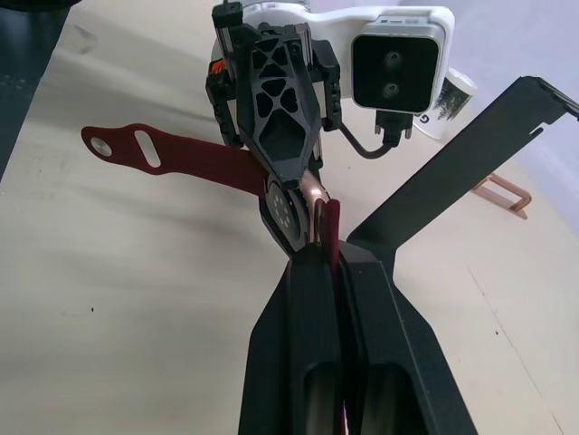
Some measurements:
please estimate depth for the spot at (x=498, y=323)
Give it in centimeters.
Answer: 34 cm
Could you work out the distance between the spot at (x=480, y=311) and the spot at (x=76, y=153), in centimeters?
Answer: 36 cm
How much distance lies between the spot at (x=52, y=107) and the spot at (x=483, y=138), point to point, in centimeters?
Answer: 28 cm
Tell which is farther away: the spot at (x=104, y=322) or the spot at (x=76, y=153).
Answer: the spot at (x=76, y=153)
